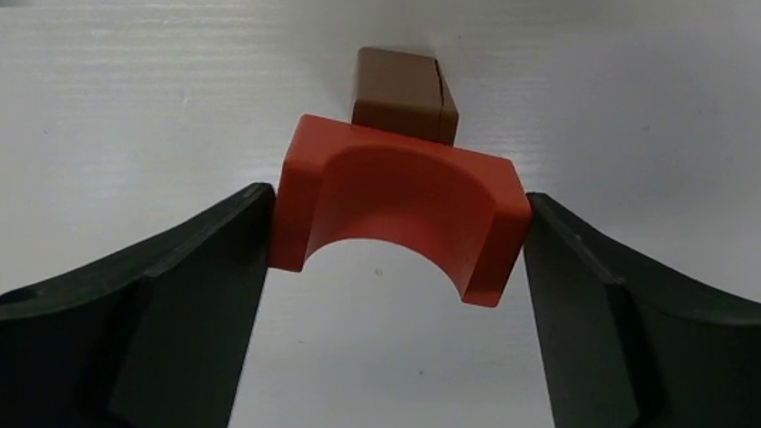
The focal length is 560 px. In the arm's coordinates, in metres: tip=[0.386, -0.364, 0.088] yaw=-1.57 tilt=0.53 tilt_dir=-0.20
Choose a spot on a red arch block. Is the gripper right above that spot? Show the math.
Red arch block: pixel (451, 203)
Where the gripper would land: (395, 199)
Error right in the picture ≈ 0.014 m
Error up in the picture ≈ 0.003 m
Picture right, in the arm's axes = (cos(yaw), sin(yaw)) = (cos(-1.57), sin(-1.57)) = (0.001, -1.000)
Picture up, in the arm's axes = (-sin(yaw), cos(yaw)) = (1.000, 0.001)
Move = error right * picture right + error up * picture up = 0.014 * (0.001, -1.000) + 0.003 * (1.000, 0.001) = (0.003, -0.014) m
Goal = tip + move = (0.386, -0.364) + (0.003, -0.014) = (0.389, -0.378) m
Length of the move = sqrt(0.003^2 + (-0.014)^2) = 0.014 m
Lined up (within 0.02 m)? 0.014 < 0.02, so yes
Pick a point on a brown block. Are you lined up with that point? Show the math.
Brown block: pixel (404, 97)
Where the gripper would land: (395, 199)
Error right in the picture ≈ 0.004 m
Error up in the picture ≈ 0.023 m
Picture right, in the arm's axes = (cos(yaw), sin(yaw)) = (cos(-1.57), sin(-1.57)) = (0.001, -1.000)
Picture up, in the arm's axes = (-sin(yaw), cos(yaw)) = (1.000, 0.001)
Move = error right * picture right + error up * picture up = 0.004 * (0.001, -1.000) + 0.023 * (1.000, 0.001) = (0.023, -0.004) m
Goal = tip + move = (0.386, -0.364) + (0.023, -0.004) = (0.409, -0.368) m
Length of the move = sqrt(0.023^2 + (-0.004)^2) = 0.023 m
Lined up (within 0.02 m)? 0.023 >= 0.02, so no
